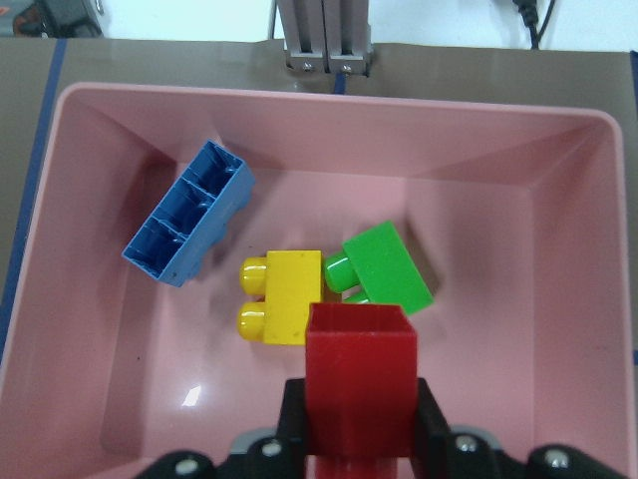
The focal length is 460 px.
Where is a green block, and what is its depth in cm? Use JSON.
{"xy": [375, 261], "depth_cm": 31.2}
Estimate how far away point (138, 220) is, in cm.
36.4
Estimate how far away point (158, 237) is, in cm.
31.3
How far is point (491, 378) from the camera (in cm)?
32.4
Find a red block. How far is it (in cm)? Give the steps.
Position in the image: (360, 344)
Endpoints: (361, 304), (361, 457)
Apparent size = 457 - 304 = 153 px
True size ≈ 4.5 cm
Depth = focal length * true size / apparent size = 460 * 4.5 / 153 = 13.5 cm
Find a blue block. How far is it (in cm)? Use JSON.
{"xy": [184, 225], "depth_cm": 33.2}
